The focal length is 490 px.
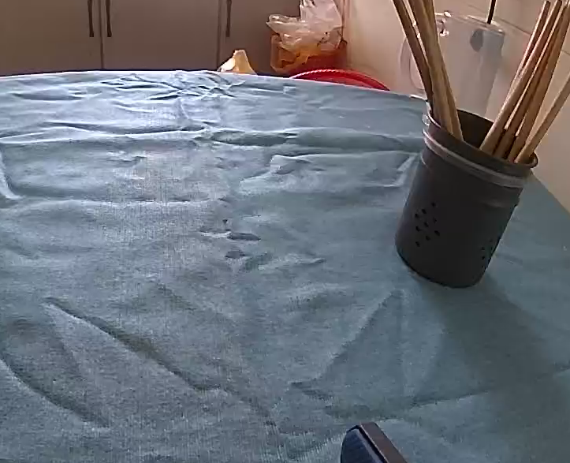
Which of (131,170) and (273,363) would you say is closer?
(273,363)

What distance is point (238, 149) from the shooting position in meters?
0.43

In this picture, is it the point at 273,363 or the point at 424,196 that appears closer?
the point at 273,363

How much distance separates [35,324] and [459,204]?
26.1 centimetres

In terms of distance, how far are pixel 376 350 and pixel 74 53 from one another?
4.720ft

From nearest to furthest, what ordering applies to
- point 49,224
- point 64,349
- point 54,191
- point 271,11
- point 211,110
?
point 64,349 → point 49,224 → point 54,191 → point 211,110 → point 271,11

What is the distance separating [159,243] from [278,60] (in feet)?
3.81

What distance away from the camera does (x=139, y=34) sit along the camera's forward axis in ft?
4.54

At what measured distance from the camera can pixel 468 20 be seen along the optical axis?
545 mm

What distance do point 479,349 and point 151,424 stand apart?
203mm

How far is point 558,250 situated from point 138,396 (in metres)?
0.40

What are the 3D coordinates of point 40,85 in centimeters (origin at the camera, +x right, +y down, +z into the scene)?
(-28.3, -18.6, 51.5)

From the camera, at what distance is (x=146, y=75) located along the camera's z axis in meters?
0.57

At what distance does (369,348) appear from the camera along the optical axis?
26.5 centimetres

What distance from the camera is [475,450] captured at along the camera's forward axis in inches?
8.66

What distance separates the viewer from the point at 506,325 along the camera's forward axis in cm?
30.8

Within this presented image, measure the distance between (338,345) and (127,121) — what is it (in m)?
0.32

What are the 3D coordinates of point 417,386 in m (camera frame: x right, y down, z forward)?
(0.075, 0.080, 0.248)

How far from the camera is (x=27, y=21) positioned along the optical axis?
1.25m

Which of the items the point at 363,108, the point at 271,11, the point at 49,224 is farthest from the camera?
the point at 271,11

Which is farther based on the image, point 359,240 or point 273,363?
point 359,240

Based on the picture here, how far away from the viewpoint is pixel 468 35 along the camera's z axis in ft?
1.70

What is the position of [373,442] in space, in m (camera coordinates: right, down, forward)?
(0.022, 0.046, 0.102)
